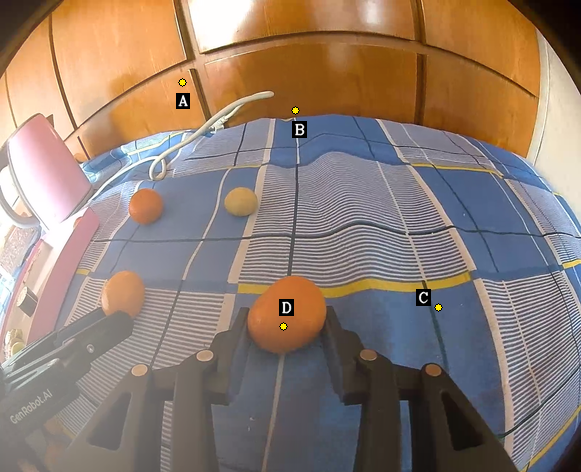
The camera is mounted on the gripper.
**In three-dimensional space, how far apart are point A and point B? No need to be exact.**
9 inches

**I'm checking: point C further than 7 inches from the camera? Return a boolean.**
False

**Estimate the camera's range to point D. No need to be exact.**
4 inches

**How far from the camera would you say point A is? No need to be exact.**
11 inches

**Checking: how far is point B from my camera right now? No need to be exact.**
13 inches

